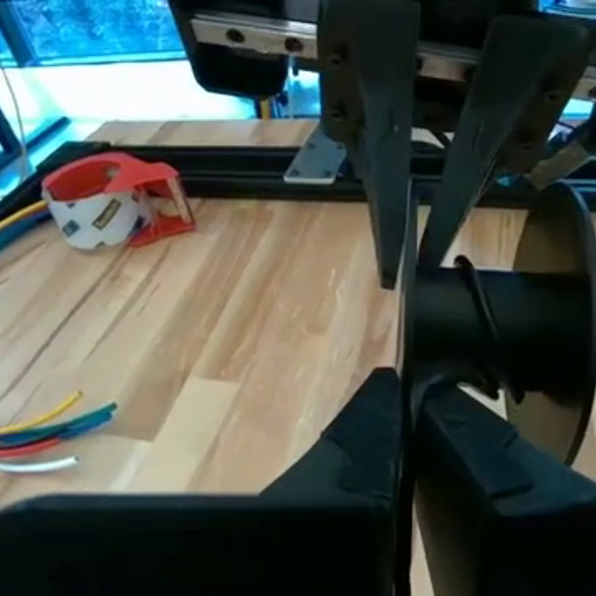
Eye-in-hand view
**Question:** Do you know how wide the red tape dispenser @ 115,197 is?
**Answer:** Roughly 12.0cm.

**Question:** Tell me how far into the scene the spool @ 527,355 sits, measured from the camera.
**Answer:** Roughly 14.4cm.

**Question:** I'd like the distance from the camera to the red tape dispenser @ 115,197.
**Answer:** Roughly 48.2cm.

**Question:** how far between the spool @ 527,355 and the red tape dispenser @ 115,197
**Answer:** Roughly 43.7cm.

